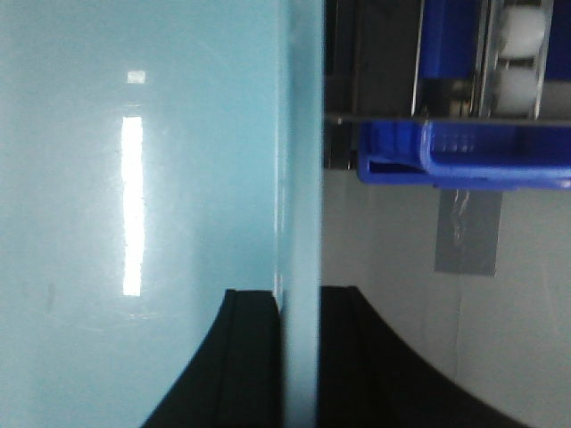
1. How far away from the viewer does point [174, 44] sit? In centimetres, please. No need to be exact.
Approximately 17cm
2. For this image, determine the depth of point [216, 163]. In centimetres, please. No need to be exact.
Approximately 17cm
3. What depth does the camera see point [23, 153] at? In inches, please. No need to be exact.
Approximately 7in
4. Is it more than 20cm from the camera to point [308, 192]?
No
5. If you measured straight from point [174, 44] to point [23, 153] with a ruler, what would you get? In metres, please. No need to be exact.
Approximately 0.07m
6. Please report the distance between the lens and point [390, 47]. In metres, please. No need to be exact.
Approximately 0.26m
